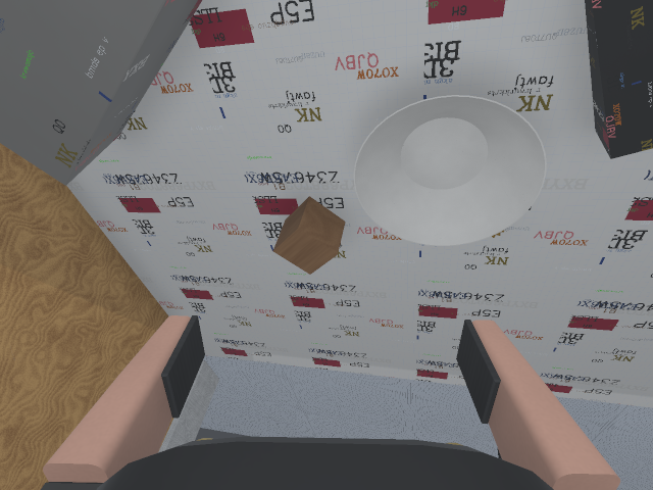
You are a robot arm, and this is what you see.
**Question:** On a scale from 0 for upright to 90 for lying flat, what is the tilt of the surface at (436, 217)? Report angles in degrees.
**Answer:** 44

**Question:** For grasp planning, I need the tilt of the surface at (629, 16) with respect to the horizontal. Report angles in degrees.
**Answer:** 12

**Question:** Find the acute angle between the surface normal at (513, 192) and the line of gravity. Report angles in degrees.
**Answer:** 48

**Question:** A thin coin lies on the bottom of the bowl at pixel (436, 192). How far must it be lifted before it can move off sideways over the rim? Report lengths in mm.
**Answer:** 40

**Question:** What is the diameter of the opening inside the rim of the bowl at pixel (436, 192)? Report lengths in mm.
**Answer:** 151

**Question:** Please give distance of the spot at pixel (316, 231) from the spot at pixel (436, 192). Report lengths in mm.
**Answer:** 126

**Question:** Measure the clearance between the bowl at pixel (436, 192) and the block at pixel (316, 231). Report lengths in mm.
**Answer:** 57

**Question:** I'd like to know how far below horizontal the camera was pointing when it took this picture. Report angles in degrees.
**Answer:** 42

